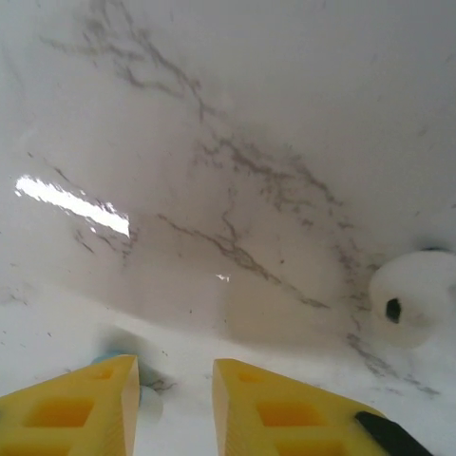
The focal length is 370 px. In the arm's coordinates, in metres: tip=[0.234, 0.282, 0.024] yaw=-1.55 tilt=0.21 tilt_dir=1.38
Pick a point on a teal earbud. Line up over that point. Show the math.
Teal earbud: pixel (150, 406)
Going straight down, the gripper lands at: (188, 337)
Gap right in the image ~ -0.012 m
Gap up in the image ~ -0.026 m
Image right, in the arm's axes = (cos(yaw), sin(yaw)) = (cos(-1.55), sin(-1.55)) = (0.021, -1.000)
Image up, in the arm's axes = (-sin(yaw), cos(yaw)) = (1.000, 0.021)
Move = gap right * image right + gap up * image up = -0.012 * (0.021, -1.000) + (-0.026) * (1.000, 0.021) = (-0.026, 0.011) m
Target = tip + move = (0.234, 0.282) + (-0.026, 0.011) = (0.208, 0.293) m
Length of the move = sqrt((-0.026)**2 + 0.011**2) = 0.028 m
Lined up before the move (within 0.02 m)? 0.028 >= 0.02, so no
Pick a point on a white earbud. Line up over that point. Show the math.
White earbud: pixel (413, 296)
Going straight down, the gripper lands at: (188, 337)
Gap right in the image ~ 0.047 m
Gap up in the image ~ 0.029 m
Image right, in the arm's axes = (cos(yaw), sin(yaw)) = (cos(-1.55), sin(-1.55)) = (0.021, -1.000)
Image up, in the arm's axes = (-sin(yaw), cos(yaw)) = (1.000, 0.021)
Move = gap right * image right + gap up * image up = 0.047 * (0.021, -1.000) + 0.029 * (1.000, 0.021) = (0.030, -0.046) m
Target = tip + move = (0.234, 0.282) + (0.030, -0.046) = (0.264, 0.236) m
Length of the move = sqrt(0.030**2 + (-0.046)**2) = 0.055 m
Lined up before the move (within 0.02 m)? 0.055 >= 0.02, so no
